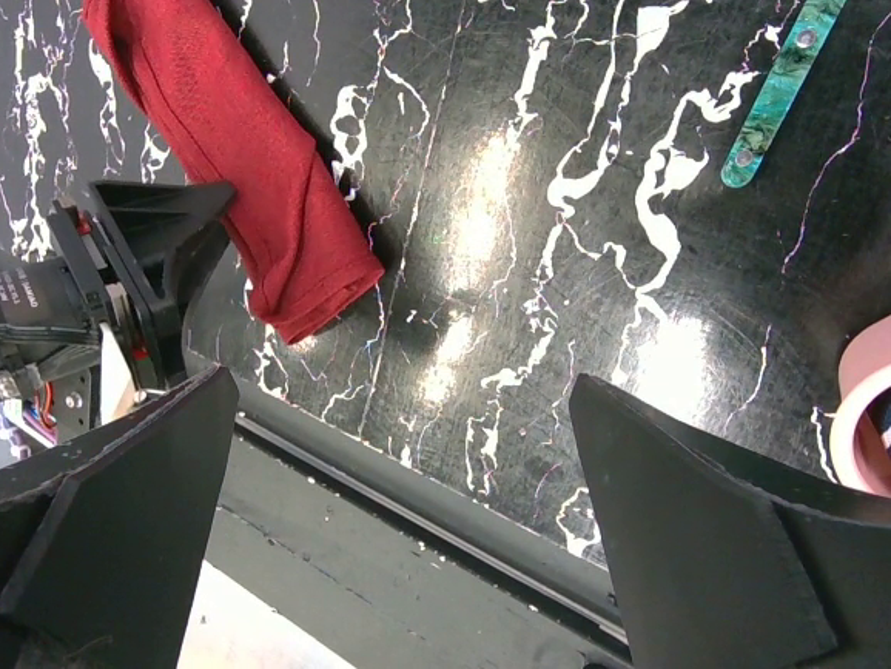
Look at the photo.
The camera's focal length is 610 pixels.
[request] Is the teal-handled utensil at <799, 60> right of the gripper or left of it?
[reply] right
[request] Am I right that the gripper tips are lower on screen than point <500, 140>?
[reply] yes
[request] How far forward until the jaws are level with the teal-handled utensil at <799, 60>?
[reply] around 13.2cm
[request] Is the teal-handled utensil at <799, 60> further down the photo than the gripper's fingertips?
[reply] no
